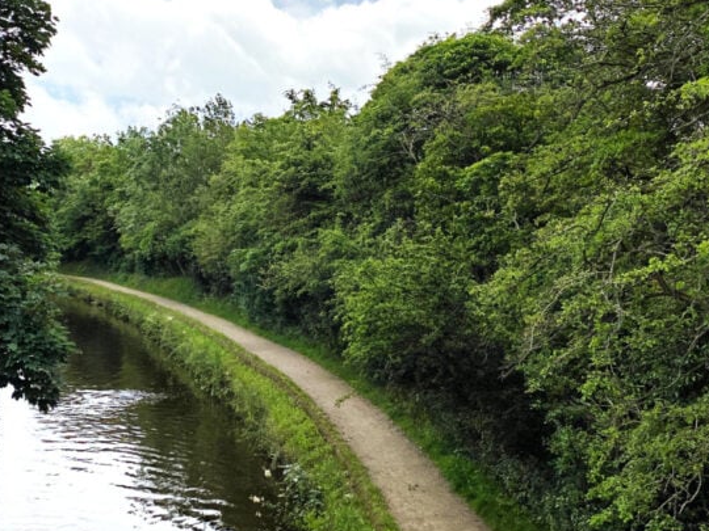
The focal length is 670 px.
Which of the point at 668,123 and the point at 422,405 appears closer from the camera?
the point at 668,123

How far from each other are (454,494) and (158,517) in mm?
6011

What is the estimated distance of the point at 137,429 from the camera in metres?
19.4

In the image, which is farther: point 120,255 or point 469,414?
point 120,255

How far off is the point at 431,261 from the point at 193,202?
29.5 meters

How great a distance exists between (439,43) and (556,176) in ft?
34.0

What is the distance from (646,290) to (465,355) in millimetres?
6496

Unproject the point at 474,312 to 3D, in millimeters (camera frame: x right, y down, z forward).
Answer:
(1915, 728, 11884)

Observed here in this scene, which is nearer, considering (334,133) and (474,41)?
(474,41)

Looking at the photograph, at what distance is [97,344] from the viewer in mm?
30654

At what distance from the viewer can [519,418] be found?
44.1 ft

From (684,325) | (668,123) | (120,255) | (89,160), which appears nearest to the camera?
(684,325)

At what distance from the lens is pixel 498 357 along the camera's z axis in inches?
541

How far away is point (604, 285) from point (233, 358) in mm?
18873

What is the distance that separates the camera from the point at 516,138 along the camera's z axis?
14110mm

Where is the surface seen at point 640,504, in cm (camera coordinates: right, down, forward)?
(278, 234, 767)

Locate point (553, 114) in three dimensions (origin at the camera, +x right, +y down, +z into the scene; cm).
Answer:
(348, -275, 1257)

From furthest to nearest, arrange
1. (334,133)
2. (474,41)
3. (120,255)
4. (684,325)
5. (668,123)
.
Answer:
(120,255) > (334,133) > (474,41) > (668,123) > (684,325)

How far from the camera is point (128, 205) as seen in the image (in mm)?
47062

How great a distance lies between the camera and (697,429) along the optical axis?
6931mm

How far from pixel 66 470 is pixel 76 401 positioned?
579 centimetres

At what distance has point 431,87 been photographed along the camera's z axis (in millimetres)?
19048

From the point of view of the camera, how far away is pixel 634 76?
9.77 m
